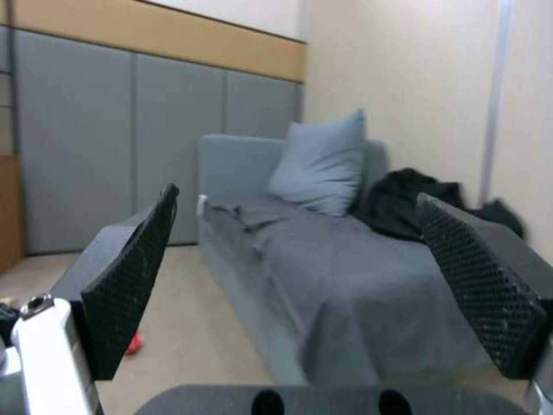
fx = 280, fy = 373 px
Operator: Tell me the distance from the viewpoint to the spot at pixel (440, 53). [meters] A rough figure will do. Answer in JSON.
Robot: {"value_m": 1.1}
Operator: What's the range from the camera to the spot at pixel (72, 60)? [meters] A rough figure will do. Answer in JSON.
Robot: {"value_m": 1.5}
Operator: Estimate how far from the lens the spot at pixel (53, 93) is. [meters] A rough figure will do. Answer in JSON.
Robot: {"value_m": 1.5}
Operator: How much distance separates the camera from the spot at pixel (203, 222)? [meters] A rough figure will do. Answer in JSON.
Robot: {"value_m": 1.3}
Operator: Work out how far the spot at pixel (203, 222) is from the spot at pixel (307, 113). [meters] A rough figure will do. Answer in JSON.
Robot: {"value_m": 0.9}
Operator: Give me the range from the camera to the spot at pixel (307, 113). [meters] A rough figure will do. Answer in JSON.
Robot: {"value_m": 1.9}
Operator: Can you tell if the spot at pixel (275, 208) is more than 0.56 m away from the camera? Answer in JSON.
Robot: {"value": true}
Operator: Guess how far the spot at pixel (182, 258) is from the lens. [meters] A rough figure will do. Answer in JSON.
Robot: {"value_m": 1.6}
